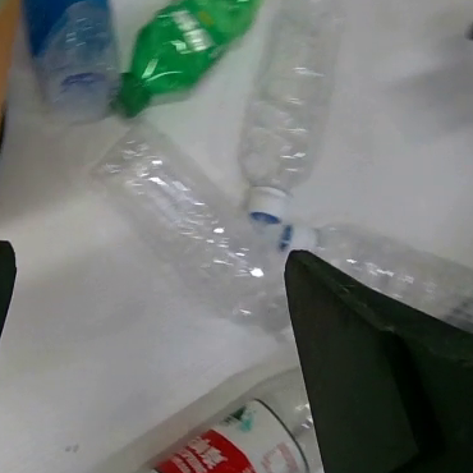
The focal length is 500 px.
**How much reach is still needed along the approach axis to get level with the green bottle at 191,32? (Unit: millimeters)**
257 millimeters or so.

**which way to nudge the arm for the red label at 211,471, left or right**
Confirmed: right.

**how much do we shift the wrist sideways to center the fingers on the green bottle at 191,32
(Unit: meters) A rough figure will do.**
Roughly 0.02 meters to the right for the green bottle at 191,32.

